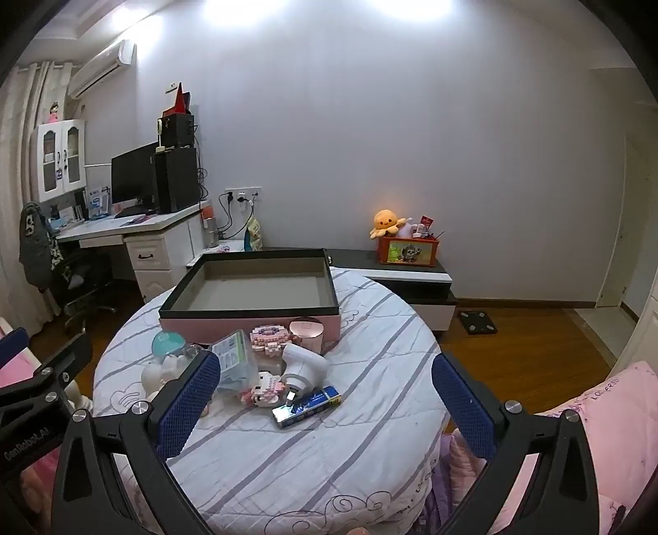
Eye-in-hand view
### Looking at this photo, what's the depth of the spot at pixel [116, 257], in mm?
Roughly 1737 mm from the viewpoint.

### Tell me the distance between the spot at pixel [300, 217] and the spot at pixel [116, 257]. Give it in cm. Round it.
Roughly 177 cm in a straight line.

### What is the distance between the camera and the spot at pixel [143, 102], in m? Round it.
It's about 1.13 m away.

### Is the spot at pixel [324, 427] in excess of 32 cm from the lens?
No.

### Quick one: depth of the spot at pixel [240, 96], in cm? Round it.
Looks like 117 cm.

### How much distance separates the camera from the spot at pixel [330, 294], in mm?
Roughly 436 mm.

